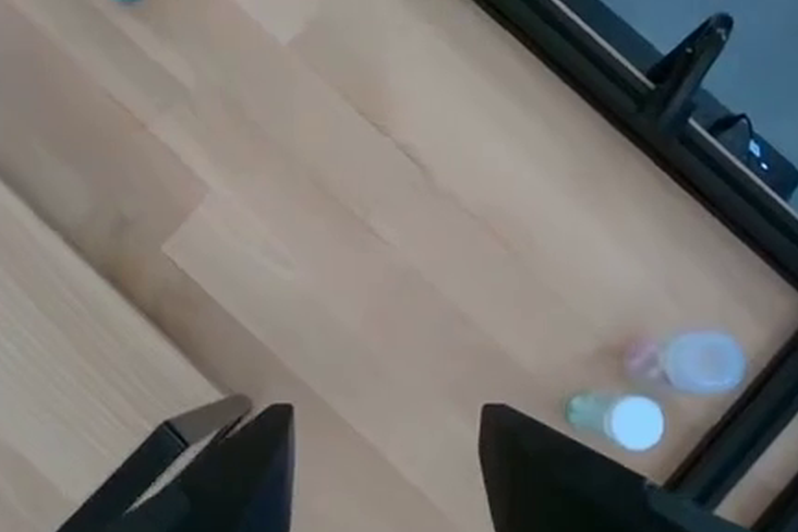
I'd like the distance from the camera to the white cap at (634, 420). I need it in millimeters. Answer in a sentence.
From the lens, the white cap at (634, 420) is about 290 millimeters away.
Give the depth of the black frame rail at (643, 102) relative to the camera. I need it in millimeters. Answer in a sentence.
The black frame rail at (643, 102) lies at roughly 341 millimeters from the camera.
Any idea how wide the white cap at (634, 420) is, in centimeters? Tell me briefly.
The white cap at (634, 420) is approximately 2.9 centimeters in width.
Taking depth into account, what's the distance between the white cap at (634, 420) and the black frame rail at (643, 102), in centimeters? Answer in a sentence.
The distance separating the white cap at (634, 420) and the black frame rail at (643, 102) is roughly 18.5 centimeters.
